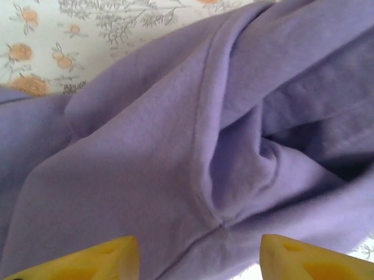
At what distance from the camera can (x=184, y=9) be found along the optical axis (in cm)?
33.9

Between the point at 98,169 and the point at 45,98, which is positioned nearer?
the point at 98,169

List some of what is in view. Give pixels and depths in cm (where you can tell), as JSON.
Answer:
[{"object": "desk", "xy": [76, 19], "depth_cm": 28.7}, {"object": "t-shirt", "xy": [178, 135]}]

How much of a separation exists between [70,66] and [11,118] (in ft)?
0.270

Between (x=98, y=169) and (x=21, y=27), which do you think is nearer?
(x=98, y=169)

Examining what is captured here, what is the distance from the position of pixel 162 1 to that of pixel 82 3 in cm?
9.4

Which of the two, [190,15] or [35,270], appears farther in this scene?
[190,15]

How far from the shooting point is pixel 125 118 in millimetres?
137

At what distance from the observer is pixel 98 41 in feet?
0.939

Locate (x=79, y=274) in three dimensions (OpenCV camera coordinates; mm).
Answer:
(-30, 37, 72)

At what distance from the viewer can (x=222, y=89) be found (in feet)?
0.367

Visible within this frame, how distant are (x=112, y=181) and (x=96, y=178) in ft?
0.035

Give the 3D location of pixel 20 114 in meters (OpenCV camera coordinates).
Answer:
(-0.130, -0.020, 0.213)

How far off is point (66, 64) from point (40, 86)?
3.4cm

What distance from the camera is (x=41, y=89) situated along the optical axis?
0.822 feet

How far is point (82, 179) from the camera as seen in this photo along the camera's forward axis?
0.153 m

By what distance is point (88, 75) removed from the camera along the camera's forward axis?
269 millimetres

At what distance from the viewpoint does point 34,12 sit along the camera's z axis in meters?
0.275
